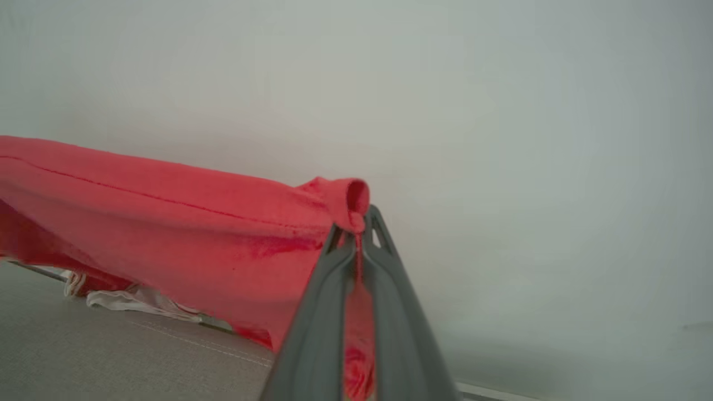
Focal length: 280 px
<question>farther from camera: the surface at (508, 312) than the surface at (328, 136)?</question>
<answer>yep</answer>
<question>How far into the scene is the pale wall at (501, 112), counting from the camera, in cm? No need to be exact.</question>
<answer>The pale wall at (501, 112) lies at roughly 21 cm from the camera.</answer>
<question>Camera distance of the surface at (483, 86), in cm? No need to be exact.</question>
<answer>The camera sees the surface at (483, 86) at a depth of 20 cm.</answer>
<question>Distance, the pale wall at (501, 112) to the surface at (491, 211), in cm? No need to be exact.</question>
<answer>A string stretched from the pale wall at (501, 112) to the surface at (491, 211) would measure 10 cm.</answer>
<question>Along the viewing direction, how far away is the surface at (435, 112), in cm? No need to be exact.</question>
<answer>The camera is separated from the surface at (435, 112) by 22 cm.</answer>
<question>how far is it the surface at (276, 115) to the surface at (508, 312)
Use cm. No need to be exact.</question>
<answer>The segment joining the surface at (276, 115) and the surface at (508, 312) has a length of 37 cm.</answer>
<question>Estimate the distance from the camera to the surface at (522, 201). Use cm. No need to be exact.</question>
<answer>From where the picture was taken, the surface at (522, 201) is about 25 cm away.</answer>
